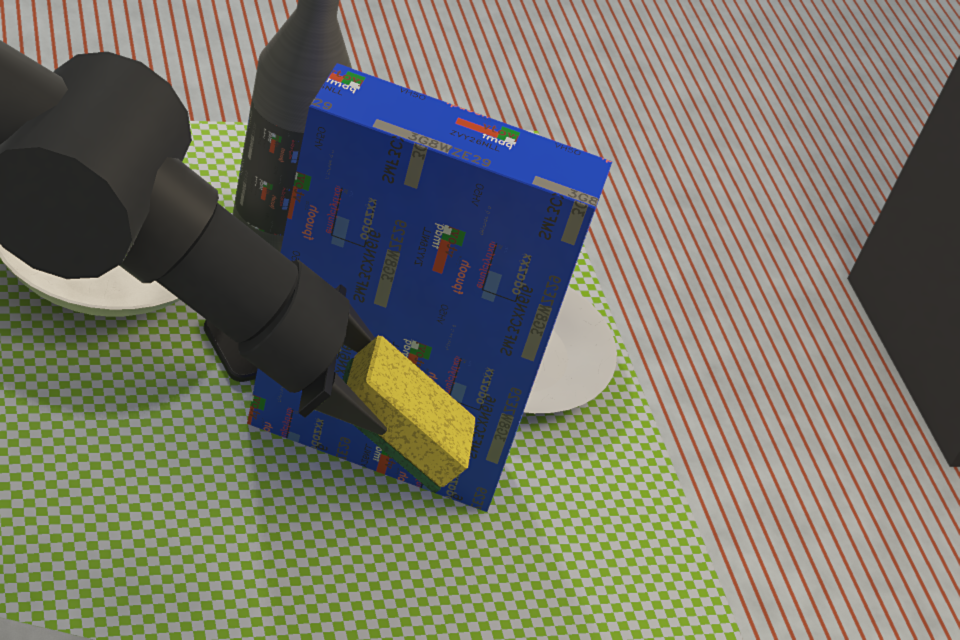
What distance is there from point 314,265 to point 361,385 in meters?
0.170

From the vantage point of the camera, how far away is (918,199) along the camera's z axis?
2605 mm

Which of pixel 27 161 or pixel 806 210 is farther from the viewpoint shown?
pixel 806 210

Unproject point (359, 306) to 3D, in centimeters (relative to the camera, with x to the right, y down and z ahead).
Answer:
(-8.6, -1.0, 122.8)

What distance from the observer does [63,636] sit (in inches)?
45.31

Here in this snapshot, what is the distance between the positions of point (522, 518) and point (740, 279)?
1.479 meters

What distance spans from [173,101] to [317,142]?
142mm

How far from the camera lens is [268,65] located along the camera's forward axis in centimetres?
134.9

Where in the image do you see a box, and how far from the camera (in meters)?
(435, 257), 1.181 meters

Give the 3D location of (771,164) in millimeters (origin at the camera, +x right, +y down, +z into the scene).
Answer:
(505, -269, 2991)

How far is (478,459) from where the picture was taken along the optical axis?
1.294m

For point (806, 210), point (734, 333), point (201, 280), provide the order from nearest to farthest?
point (201, 280) → point (734, 333) → point (806, 210)

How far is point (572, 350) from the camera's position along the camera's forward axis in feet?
4.832

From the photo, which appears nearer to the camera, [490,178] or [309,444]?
[490,178]

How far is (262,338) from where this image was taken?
1.037m

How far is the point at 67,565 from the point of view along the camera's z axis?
1.207 metres

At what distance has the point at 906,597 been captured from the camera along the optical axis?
2.335 meters

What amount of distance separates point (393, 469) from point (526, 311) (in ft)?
0.677
